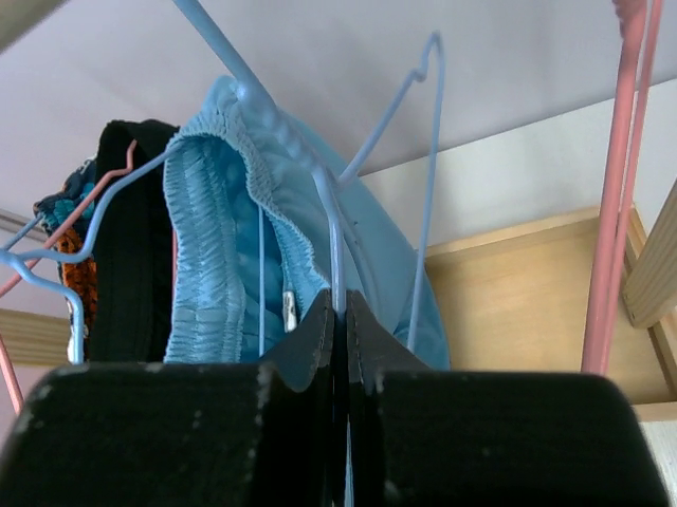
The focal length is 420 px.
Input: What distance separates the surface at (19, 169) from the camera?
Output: The depth of the surface at (19, 169) is 62.3 cm.
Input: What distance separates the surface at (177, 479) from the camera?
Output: The depth of the surface at (177, 479) is 3.0 cm.
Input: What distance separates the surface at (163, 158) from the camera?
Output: The depth of the surface at (163, 158) is 25.4 cm.
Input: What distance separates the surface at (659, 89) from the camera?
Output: The depth of the surface at (659, 89) is 55.7 cm.
